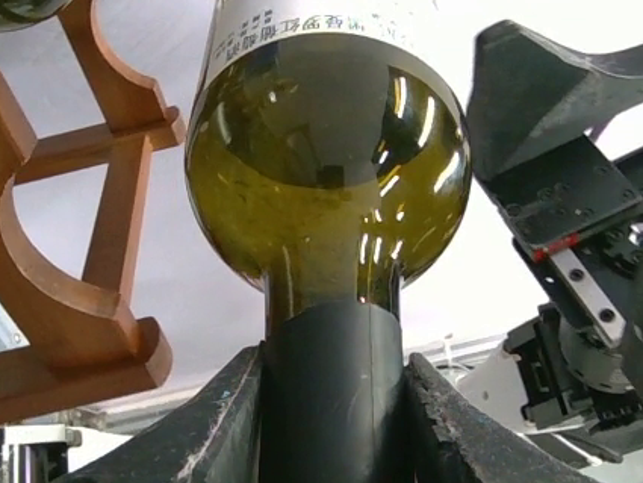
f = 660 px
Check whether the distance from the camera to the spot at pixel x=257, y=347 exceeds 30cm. nope
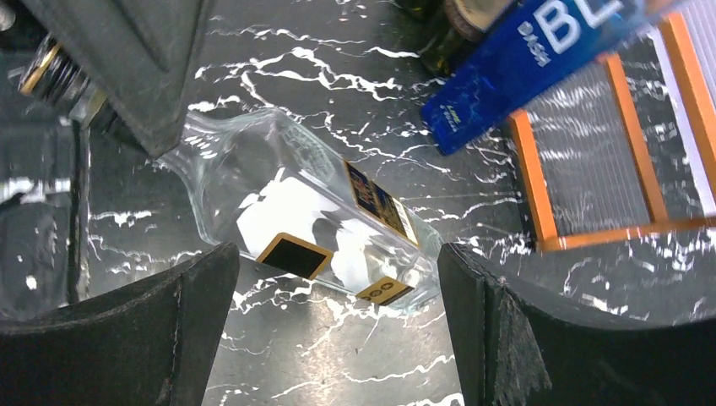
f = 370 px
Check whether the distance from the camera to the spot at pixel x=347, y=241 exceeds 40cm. nope
